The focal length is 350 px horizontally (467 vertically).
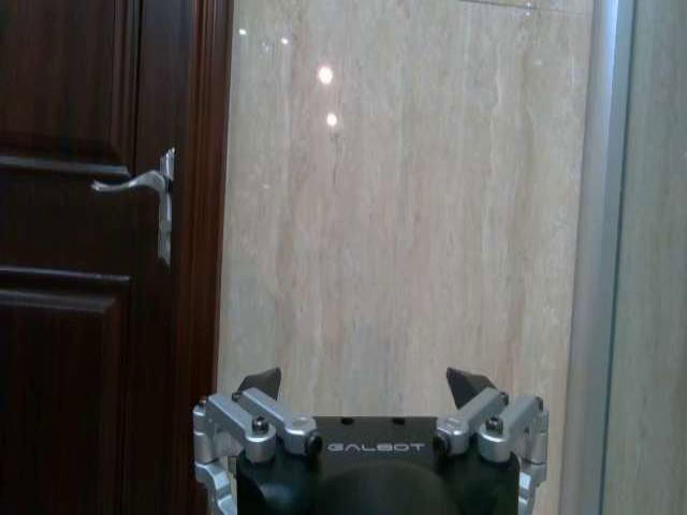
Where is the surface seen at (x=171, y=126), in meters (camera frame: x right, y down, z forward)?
(-0.290, -0.172, 0.567)

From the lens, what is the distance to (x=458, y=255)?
483 millimetres

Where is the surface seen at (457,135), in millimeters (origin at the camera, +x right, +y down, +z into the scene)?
(153, -134, 477)

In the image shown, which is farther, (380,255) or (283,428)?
(380,255)

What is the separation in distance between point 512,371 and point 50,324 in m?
0.74

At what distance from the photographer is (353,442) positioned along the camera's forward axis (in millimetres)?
131

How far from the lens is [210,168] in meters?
0.46

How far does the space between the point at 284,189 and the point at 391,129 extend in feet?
0.52

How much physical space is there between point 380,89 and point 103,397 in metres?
0.59

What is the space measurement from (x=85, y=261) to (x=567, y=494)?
78.9 cm

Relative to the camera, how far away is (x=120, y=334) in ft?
1.89

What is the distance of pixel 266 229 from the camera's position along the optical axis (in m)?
0.48

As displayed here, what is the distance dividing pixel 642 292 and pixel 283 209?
47.9 centimetres

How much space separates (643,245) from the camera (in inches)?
17.16

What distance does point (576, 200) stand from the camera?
18.86 inches

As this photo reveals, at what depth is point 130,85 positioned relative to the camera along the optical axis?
1.851 feet

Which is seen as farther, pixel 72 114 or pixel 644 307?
pixel 72 114

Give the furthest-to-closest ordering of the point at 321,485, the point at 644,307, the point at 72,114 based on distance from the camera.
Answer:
the point at 72,114
the point at 644,307
the point at 321,485

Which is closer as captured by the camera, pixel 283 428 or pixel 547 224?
pixel 283 428

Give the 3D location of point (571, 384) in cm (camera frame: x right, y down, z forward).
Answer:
(31.5, 12.6, 48.2)

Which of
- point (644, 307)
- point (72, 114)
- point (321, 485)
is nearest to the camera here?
point (321, 485)

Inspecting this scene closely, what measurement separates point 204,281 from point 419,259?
0.29 metres

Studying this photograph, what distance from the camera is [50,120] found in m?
0.57
